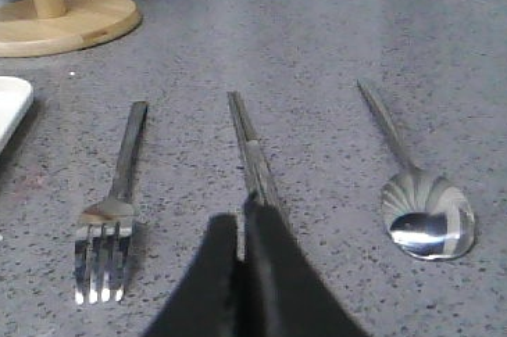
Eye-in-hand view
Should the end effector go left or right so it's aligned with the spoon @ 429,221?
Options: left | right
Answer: right
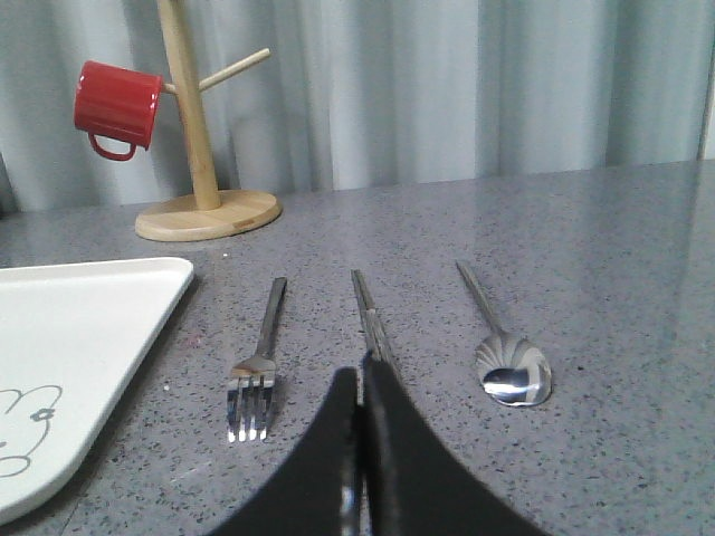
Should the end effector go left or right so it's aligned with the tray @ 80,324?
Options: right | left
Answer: left
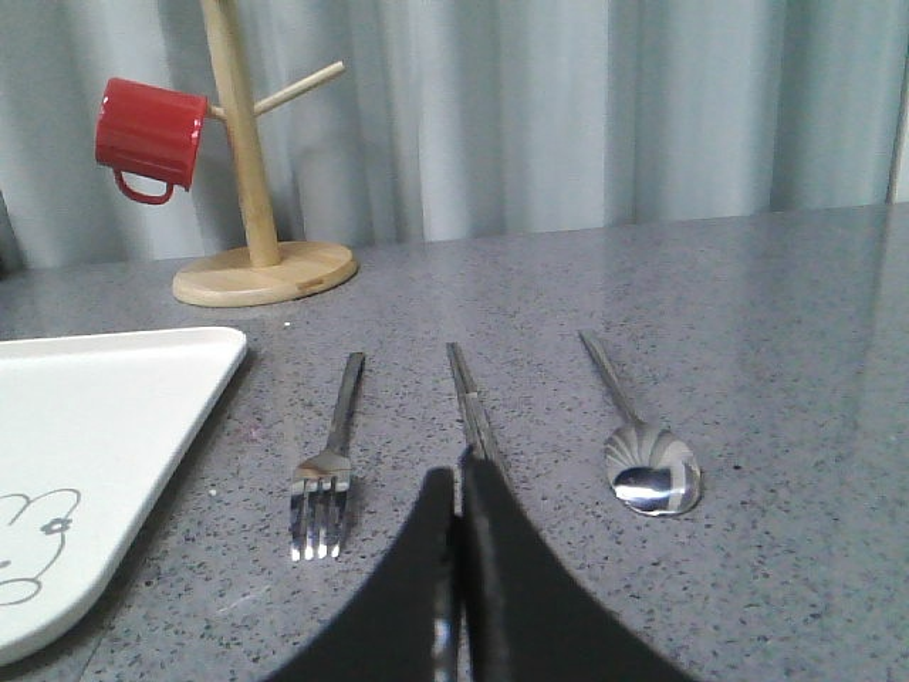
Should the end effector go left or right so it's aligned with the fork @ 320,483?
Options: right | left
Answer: left
